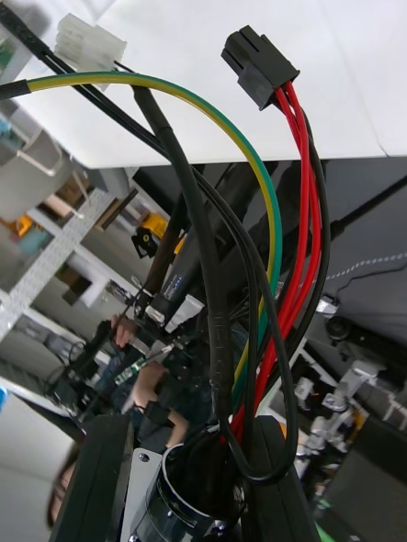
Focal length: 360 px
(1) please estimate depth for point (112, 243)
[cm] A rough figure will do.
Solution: Around 286 cm.
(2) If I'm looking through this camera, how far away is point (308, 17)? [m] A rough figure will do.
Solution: Around 0.27 m.
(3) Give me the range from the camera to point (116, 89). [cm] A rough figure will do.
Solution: Around 50 cm.
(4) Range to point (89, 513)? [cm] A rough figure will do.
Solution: Around 7 cm.
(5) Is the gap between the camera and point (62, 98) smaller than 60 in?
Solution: Yes.
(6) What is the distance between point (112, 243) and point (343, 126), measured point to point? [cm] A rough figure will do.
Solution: Around 266 cm.
